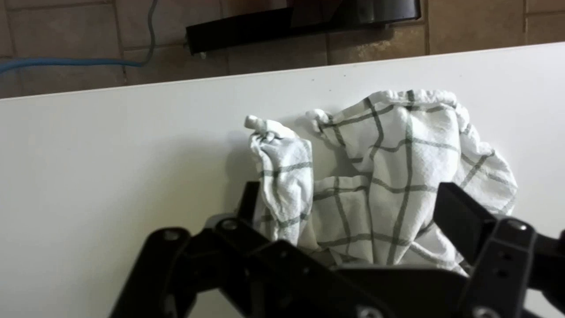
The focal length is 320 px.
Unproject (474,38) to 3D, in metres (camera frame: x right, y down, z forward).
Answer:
(0.565, -0.364, 0.966)

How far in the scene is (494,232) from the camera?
10.9cm

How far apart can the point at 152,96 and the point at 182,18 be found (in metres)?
0.769

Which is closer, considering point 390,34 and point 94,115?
point 94,115

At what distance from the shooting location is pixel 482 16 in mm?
957

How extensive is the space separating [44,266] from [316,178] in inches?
10.09

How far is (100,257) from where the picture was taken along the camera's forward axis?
292mm

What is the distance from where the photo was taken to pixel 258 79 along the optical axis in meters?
0.275

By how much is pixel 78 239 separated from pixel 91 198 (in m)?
0.040

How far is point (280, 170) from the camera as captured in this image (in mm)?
234

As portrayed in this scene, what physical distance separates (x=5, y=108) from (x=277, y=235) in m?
0.252

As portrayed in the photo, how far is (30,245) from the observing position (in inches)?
11.36

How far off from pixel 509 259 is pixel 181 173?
0.247 metres

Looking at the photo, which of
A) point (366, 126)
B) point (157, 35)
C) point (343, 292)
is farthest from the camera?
point (157, 35)

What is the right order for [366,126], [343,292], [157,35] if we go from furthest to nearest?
1. [157,35]
2. [366,126]
3. [343,292]

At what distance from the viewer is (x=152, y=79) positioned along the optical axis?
37.63 inches

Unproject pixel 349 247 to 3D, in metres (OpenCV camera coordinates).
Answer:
(0.048, 0.064, 0.237)

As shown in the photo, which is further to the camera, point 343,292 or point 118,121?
point 118,121

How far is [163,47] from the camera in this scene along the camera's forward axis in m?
0.943

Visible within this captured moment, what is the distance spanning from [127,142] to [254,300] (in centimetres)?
22.7

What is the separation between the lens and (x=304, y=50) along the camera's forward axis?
3.149 ft

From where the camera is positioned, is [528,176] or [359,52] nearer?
[528,176]

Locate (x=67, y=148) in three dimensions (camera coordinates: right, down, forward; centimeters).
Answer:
(-18.6, -1.0, 27.8)
